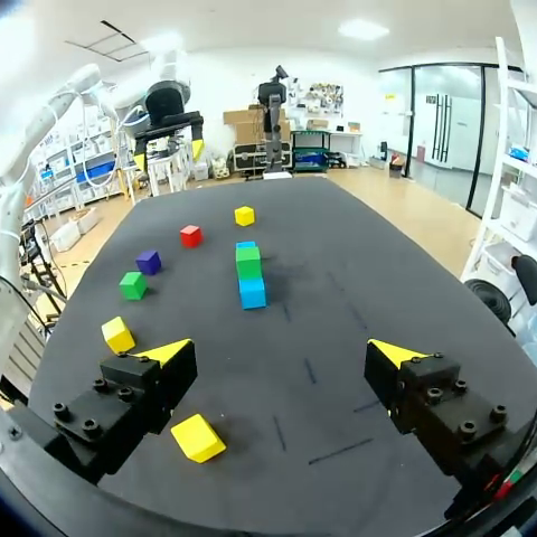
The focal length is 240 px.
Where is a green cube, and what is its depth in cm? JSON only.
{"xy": [248, 260], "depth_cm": 28.3}
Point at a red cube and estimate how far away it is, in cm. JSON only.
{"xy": [190, 235], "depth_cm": 41.0}
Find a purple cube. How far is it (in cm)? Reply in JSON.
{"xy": [149, 260], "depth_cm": 33.7}
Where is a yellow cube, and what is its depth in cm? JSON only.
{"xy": [196, 436], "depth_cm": 13.2}
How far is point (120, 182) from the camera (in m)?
3.317
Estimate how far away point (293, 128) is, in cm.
412.1
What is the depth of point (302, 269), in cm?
36.5
